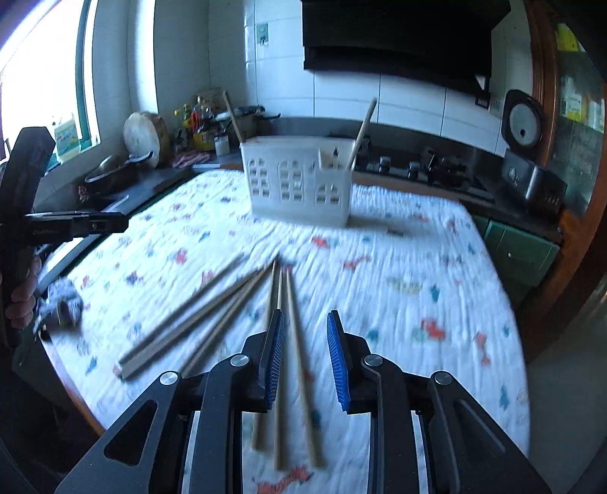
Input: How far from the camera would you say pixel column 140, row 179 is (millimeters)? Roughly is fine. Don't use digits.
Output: Seven hundred ninety-nine millimetres
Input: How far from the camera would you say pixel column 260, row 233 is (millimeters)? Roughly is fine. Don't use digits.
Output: Three hundred ninety-six millimetres
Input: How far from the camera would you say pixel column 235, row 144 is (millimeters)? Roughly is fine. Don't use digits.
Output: One thousand forty-nine millimetres
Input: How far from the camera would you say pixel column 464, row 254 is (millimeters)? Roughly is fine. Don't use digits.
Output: Three hundred forty-eight millimetres
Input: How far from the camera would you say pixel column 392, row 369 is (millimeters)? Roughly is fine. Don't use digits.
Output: Sixty-nine millimetres
